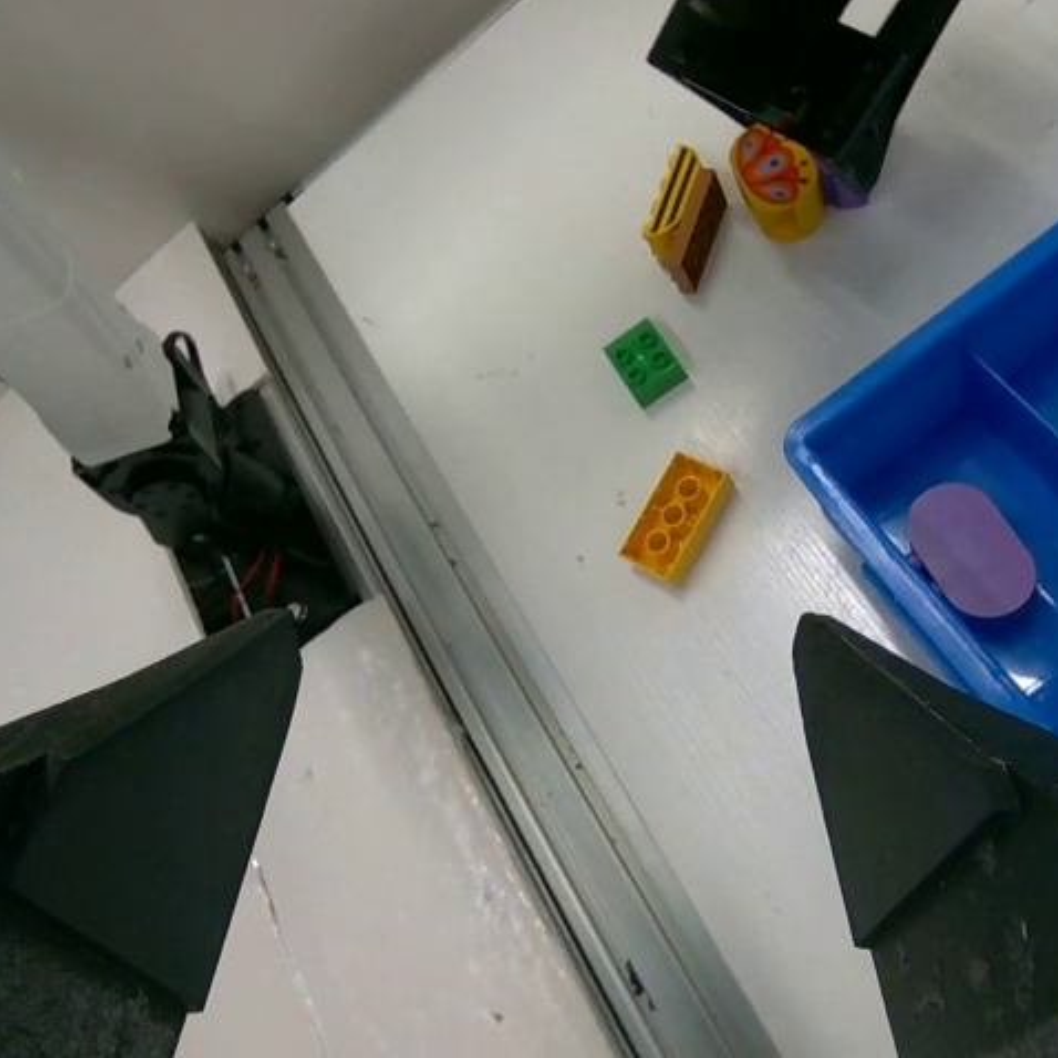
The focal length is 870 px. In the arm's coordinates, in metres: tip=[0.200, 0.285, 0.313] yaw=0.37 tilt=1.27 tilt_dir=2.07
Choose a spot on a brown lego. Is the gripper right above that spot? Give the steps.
Brown lego: at (693, 240)
Spot straight below the gripper: (817, 776)
Gap right in the picture: about -0.036 m
Gap up in the picture: about 0.293 m
Picture right, in the arm's axes = (cos(yaw), sin(yaw)) = (cos(0.37), sin(0.37)) = (0.932, 0.362)
Picture up, in the arm's axes = (-sin(yaw), cos(yaw)) = (-0.362, 0.932)
Move = gap right * picture right + gap up * picture up = -0.036 * (0.932, 0.362) + 0.293 * (-0.362, 0.932) = (-0.140, 0.260) m
Goal = tip + move = (0.200, 0.285) + (-0.140, 0.260) = (0.060, 0.545) m
Distance to move = sqrt((-0.140)^2 + 0.260^2) = 0.295 m
Lined up (within 0.02 m)? 0.295 >= 0.02, so no
